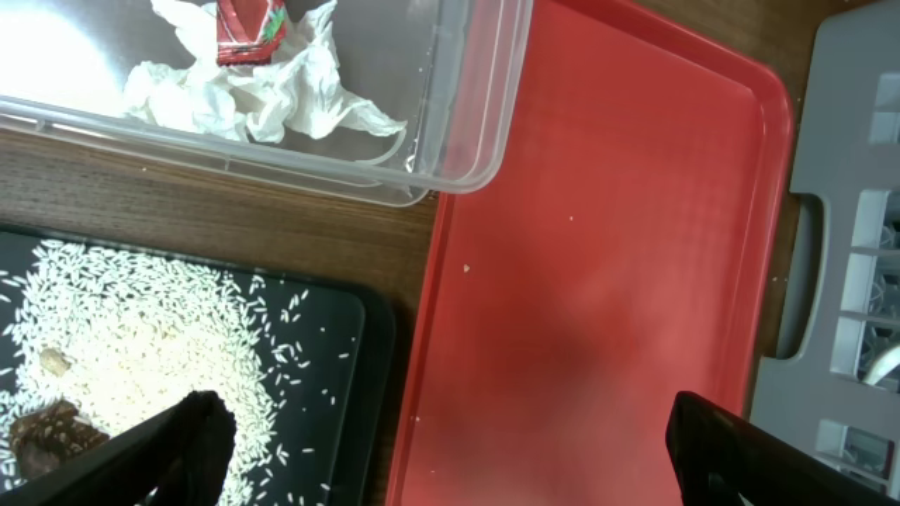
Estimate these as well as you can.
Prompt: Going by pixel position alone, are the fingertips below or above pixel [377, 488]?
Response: Above

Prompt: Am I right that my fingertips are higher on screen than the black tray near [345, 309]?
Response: No

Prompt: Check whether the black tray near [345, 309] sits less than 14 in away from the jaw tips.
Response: Yes

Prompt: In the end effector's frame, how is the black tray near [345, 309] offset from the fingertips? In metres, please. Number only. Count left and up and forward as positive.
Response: 0.064, -0.080, 0.163

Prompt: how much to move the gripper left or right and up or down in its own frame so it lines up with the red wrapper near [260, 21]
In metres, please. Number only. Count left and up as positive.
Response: 0.085, 0.077

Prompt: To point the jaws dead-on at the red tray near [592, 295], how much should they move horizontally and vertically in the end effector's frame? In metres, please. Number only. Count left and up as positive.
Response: -0.106, -0.105

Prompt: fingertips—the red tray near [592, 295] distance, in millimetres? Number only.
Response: 267

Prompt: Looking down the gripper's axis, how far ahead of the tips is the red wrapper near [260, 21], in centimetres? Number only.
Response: 15.9

